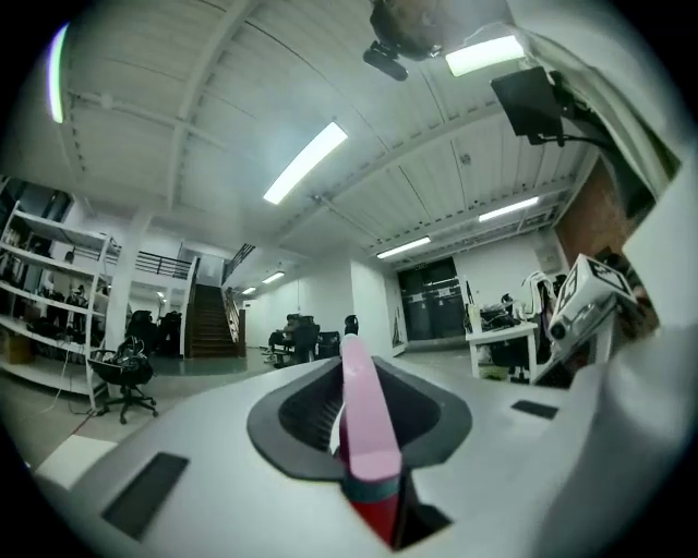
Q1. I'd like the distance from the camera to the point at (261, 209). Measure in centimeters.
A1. Roughly 237.5 centimeters.

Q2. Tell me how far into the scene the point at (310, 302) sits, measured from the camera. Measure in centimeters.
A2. Roughly 379.0 centimeters.

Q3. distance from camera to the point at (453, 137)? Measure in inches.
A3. Roughly 51.6 inches.

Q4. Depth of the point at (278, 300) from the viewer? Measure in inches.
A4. Roughly 174.9 inches.

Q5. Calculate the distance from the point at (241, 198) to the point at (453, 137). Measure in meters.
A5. Roughly 2.887 meters.

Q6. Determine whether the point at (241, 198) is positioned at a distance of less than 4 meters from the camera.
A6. Yes.

